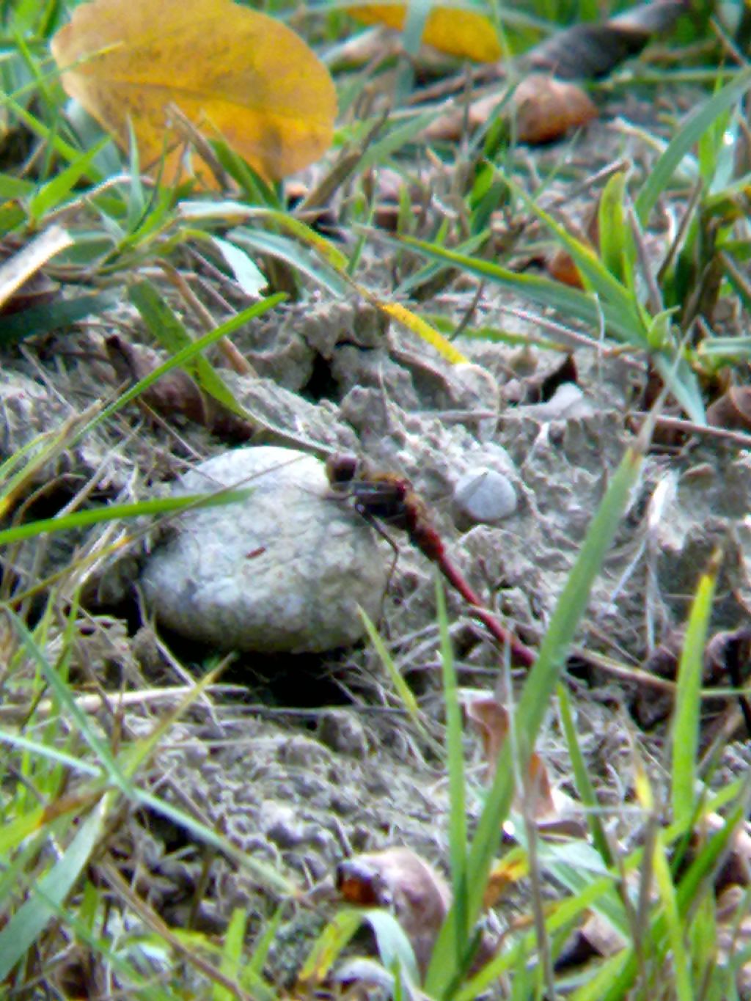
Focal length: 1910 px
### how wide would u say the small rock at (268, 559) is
The breadth of the small rock at (268, 559) is about 28 mm.

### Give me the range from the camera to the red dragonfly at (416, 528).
The depth of the red dragonfly at (416, 528) is 235 mm.

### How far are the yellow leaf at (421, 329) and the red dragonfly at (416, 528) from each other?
The direct distance between the yellow leaf at (421, 329) and the red dragonfly at (416, 528) works out to 40 mm.

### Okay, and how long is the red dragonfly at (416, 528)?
Measured end to end, the red dragonfly at (416, 528) is approximately 35 mm.

